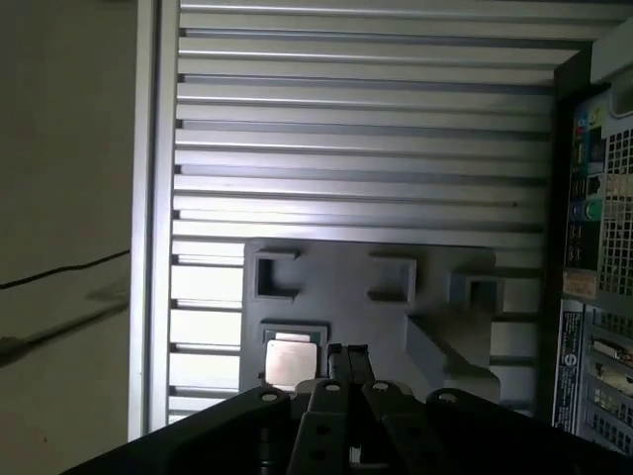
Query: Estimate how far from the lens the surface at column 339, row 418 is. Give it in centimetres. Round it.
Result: 9 cm
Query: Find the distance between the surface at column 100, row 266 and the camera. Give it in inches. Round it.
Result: 47 in
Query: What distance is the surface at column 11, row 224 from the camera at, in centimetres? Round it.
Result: 119 cm
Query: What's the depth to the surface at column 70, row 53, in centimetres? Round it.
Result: 117 cm
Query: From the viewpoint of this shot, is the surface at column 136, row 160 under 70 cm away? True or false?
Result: true
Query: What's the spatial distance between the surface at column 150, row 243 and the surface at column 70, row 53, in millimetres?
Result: 1165 mm
